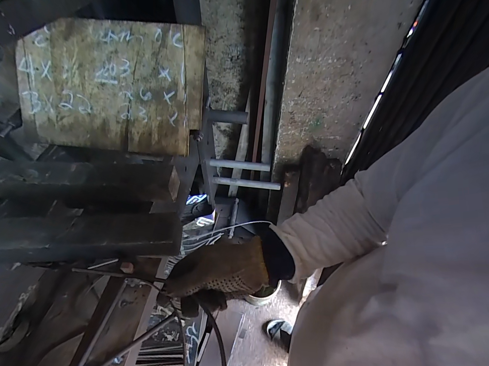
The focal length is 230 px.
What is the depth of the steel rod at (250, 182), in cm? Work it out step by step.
Opposite edges: (212, 179), (280, 187)
Actual size ≈ 26.0 cm
Size in the image = √((280 − 212)² + (187 − 179)²) = 68 px
Distance = focal length × actual size / size in the image = 230 × 26.0 / 68 = 87.9 cm
